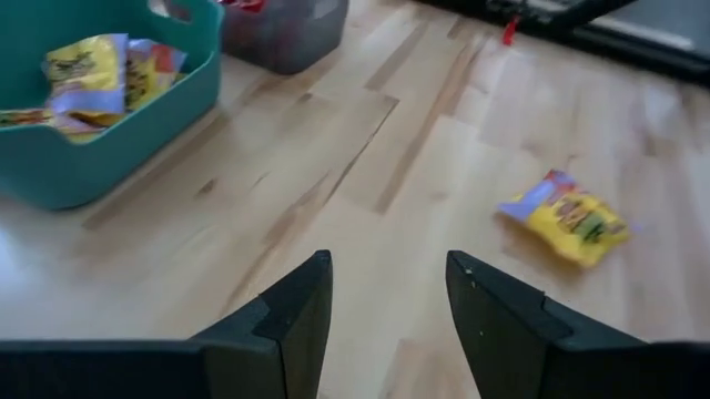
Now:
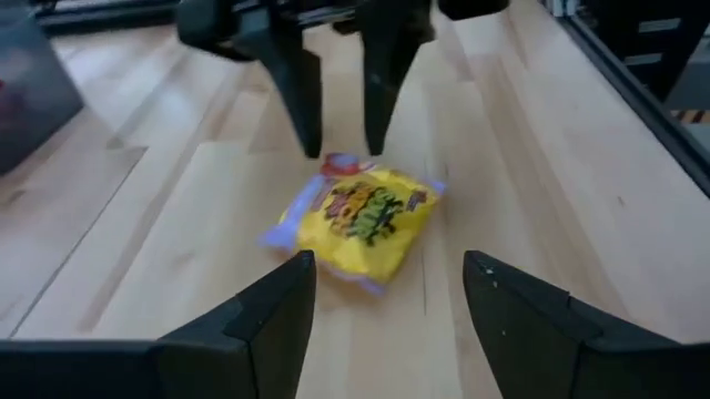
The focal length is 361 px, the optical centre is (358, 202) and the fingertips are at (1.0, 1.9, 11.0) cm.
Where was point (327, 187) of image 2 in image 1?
[559, 193]
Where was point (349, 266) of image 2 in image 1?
[569, 250]
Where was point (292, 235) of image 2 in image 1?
[527, 214]
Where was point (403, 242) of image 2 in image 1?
[600, 252]
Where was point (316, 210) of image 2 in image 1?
[550, 205]
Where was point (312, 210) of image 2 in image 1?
[546, 203]
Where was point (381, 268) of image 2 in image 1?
[588, 260]
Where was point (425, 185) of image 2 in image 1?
[624, 221]
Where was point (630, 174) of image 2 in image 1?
out of view
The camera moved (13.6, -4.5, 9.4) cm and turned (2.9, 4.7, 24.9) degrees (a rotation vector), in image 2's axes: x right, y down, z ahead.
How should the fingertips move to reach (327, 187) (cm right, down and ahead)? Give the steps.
Match in image 1: (559, 193)
Lens distortion: small
Without the rotation = (559, 193) rotated by (-2.9, -4.7, -24.9) degrees = (504, 137)
Disparity in x = 504 − 327 = 177 px
Pixels from centre = 504 − 358 = 146 px
Depth = (focal length × move right − pixels from centre × move ahead) ÷ disparity = (361 × 13.6 − 146 × 9.4) ÷ 177 = (4909.6 − 1372.4) ÷ 177 = 3537.2 ÷ 177 = 20.0 cm
Right of the camera = (x − centre x) × depth ÷ focal length = (327 − 358) × 20.0 ÷ 361 = -1.7 cm
Down from the camera = (y − centre y) × depth ÷ focal length = (187 − 202) × 20.0 ÷ 361 = -0.8 cm
Offset = (right, down, depth) − fingertips = (-1.7, -0.8, 20.0) − (1.0, 1.9, 11.0) = (-2.7, -2.7, 9.0) cm
If I closed now, would that point be between the fingertips? no
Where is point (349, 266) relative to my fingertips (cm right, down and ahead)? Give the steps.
Match in image 1: (569, 250)
Lens distortion: small
Without the rotation = (569, 250) rotated by (-2.9, -4.7, -24.9) degrees = (536, 182)
Disparity in x = 536 − 349 = 187 px
Pixels from centre = 536 − 358 = 178 px
Depth = (focal length × move right − pixels from centre × move ahead) ÷ disparity = (361 × 13.6 − 178 × 9.4) ÷ 187 = (4909.6 − 1673.2) ÷ 187 = 3236.4 ÷ 187 = 17.3 cm
Right of the camera = (x − centre x) × depth ÷ focal length = (349 − 358) × 17.3 ÷ 361 = -0.4 cm
Down from the camera = (y − centre y) × depth ÷ focal length = (266 − 202) × 17.3 ÷ 361 = 3.1 cm
Offset = (right, down, depth) − fingertips = (-0.4, 3.1, 17.3) − (1.0, 1.9, 11.0) = (-1.4, 1.2, 6.3) cm
If I closed now, would that point be between the fingertips? no
